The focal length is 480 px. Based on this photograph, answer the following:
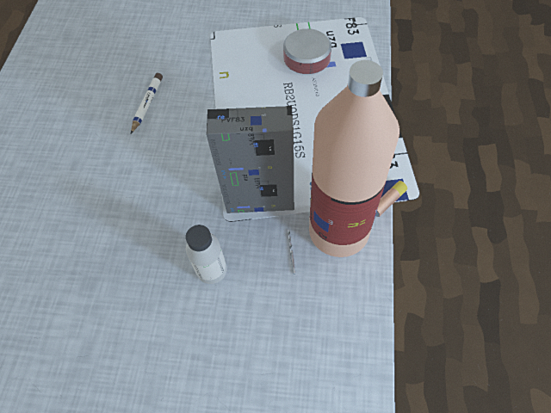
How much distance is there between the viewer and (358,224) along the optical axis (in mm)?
594

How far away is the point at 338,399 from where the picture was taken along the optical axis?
0.585 meters

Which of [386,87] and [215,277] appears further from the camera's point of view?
[386,87]

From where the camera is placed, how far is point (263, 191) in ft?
2.183

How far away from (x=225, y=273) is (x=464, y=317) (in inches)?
33.79

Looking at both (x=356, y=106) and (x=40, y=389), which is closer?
(x=356, y=106)

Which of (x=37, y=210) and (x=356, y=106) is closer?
(x=356, y=106)

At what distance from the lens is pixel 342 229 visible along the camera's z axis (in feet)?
1.969

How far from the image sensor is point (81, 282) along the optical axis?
67.4cm

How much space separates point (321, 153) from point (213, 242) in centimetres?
19.0

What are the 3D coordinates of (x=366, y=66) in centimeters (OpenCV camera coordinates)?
(8.2, -12.6, 43.0)

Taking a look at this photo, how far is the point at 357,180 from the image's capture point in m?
0.501

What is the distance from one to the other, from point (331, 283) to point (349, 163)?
9.30 inches

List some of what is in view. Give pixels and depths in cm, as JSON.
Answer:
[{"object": "battery", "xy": [391, 197], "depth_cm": 69.9}, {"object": "can", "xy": [306, 51], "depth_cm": 82.9}, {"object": "bottle", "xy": [350, 162], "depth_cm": 47.4}, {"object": "marker", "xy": [146, 101], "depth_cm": 81.7}]

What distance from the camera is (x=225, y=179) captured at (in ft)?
2.087

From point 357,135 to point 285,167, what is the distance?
17.2 cm

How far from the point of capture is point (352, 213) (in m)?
0.564

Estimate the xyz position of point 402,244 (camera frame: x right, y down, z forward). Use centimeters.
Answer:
(36.9, 11.1, 138.5)
